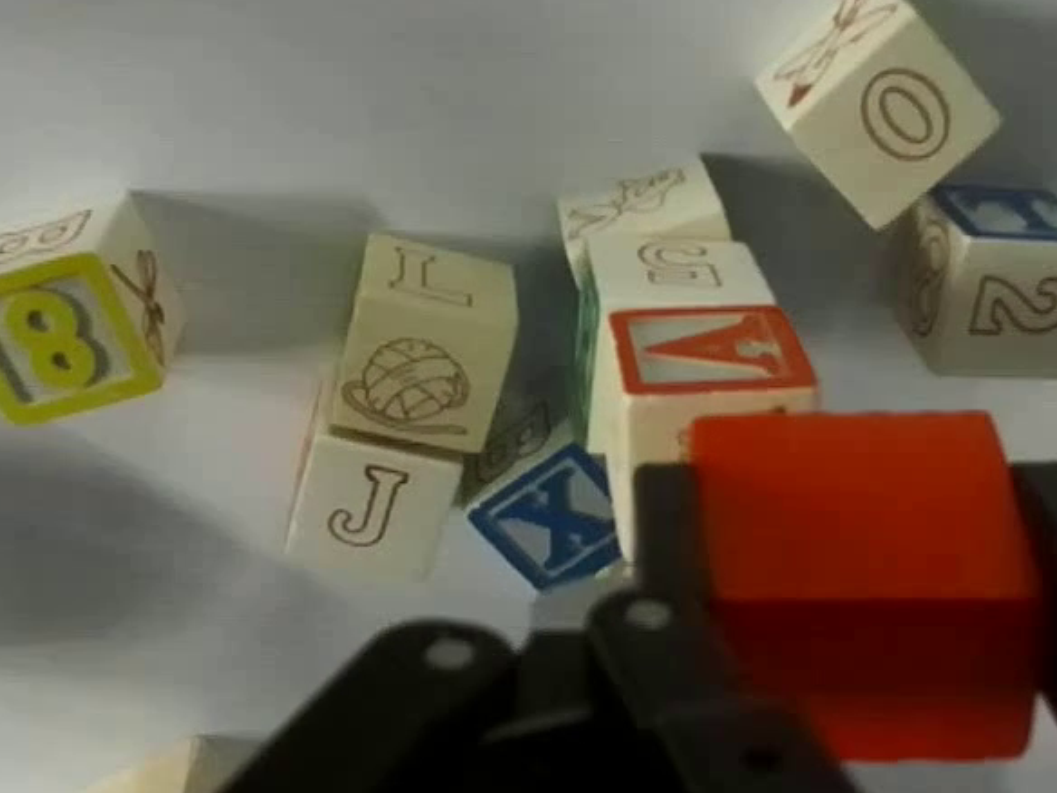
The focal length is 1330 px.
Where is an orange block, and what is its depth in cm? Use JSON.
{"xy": [867, 591], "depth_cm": 14.7}
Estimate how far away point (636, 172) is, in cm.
27.6
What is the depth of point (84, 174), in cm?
26.3
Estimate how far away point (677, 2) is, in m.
0.259
